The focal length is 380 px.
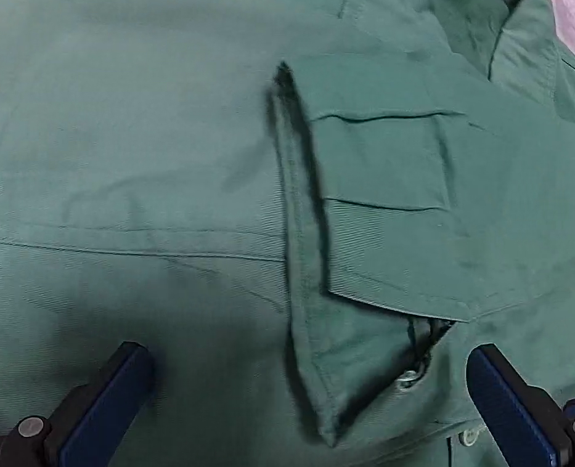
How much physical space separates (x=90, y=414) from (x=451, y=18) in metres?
0.236

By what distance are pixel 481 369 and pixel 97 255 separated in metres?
0.114

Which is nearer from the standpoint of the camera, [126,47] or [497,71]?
[126,47]

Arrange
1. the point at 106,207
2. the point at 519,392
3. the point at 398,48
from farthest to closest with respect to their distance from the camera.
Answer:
the point at 398,48
the point at 106,207
the point at 519,392

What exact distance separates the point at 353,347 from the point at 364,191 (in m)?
0.051

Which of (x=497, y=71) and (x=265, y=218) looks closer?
(x=265, y=218)

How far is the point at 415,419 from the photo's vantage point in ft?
0.379

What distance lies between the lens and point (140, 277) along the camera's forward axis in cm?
10.6

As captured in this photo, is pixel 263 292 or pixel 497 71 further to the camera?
pixel 497 71

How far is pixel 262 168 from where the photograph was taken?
4.84 inches

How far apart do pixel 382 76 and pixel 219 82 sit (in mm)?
60

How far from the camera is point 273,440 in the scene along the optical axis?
11.1 cm

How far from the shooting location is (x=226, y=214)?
11.8cm

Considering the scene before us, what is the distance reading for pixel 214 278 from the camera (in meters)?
0.115

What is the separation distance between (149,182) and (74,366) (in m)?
0.060

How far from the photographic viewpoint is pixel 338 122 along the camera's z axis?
121mm

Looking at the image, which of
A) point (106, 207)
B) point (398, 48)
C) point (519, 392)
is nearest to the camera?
point (519, 392)

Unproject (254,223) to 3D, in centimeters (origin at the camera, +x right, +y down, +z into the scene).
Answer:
(-1.1, -0.3, 12.1)

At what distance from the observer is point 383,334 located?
122 millimetres

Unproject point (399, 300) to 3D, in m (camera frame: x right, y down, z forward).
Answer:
(0.037, 0.022, 0.120)

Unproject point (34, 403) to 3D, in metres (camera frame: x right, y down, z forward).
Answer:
(-0.076, 0.050, 0.085)

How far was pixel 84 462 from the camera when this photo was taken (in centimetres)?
6.5

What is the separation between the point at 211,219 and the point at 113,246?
0.032 meters
